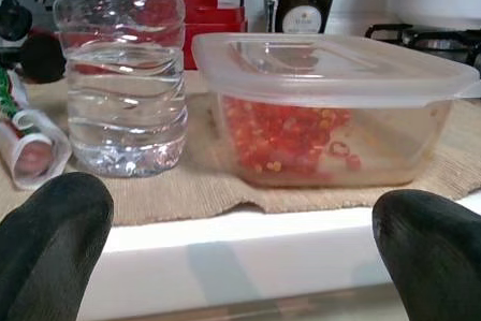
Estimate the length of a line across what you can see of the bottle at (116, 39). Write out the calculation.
Physical size ≈ 5.8 cm
Edge pixels: (60, 40), (183, 38)
Size in the image = √((183 - 60)² + (40 - 38)²) = 123 px
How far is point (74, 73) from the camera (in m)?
0.208
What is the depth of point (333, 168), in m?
0.210
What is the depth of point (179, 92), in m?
0.228
